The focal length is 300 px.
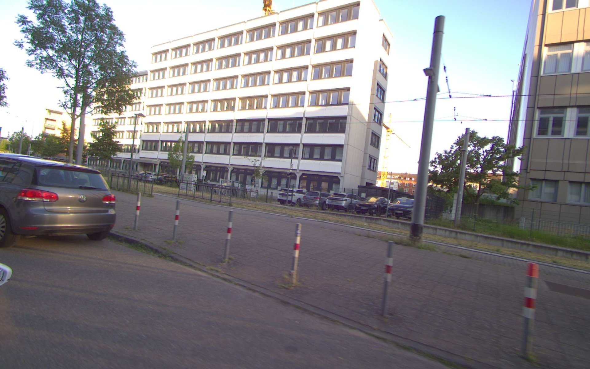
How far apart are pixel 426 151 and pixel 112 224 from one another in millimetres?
8001

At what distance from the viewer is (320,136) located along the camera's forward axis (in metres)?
36.2

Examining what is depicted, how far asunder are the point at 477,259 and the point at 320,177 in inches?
1135

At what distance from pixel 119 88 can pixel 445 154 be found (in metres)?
21.3

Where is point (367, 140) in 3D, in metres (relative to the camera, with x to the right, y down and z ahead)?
(9.31, -6.59, 39.65)

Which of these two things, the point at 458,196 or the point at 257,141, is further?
the point at 257,141

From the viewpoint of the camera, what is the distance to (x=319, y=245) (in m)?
7.43

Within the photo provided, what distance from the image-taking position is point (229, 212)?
1273cm

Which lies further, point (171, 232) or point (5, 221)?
point (171, 232)

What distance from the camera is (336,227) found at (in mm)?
10805

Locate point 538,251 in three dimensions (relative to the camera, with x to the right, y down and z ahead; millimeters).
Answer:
(11117, 2576, 13934)

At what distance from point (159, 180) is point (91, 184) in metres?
30.6

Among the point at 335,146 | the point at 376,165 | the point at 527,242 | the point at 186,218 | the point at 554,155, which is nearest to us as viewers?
the point at 186,218

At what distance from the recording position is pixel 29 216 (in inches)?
188

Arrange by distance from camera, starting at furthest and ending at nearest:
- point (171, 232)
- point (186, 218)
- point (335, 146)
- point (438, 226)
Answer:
point (335, 146) → point (438, 226) → point (186, 218) → point (171, 232)

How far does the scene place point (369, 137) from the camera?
39595 millimetres

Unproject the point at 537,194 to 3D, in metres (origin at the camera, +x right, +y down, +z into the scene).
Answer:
(18.48, 0.13, 23.25)

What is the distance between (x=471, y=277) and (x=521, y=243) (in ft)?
35.8

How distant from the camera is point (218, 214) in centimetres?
1148

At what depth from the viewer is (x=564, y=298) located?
17.2ft

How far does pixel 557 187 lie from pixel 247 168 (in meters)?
33.2

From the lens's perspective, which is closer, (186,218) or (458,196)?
(186,218)

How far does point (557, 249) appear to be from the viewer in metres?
13.6
